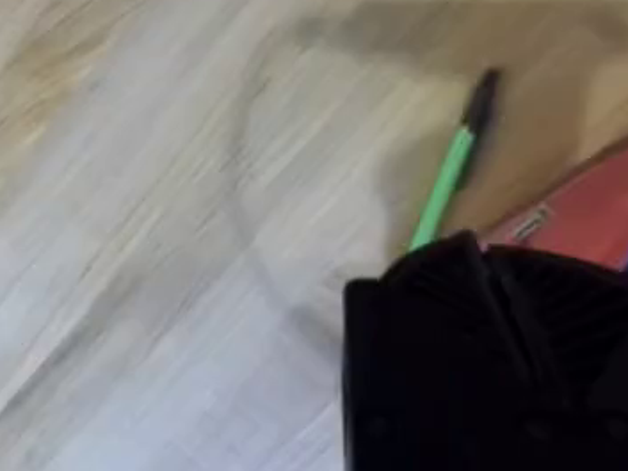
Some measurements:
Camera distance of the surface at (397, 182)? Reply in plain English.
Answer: Roughly 35.7 cm from the viewpoint.
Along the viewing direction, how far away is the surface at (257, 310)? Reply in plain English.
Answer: Maybe 38.5 cm.
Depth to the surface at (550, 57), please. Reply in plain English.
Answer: Looks like 33.2 cm.
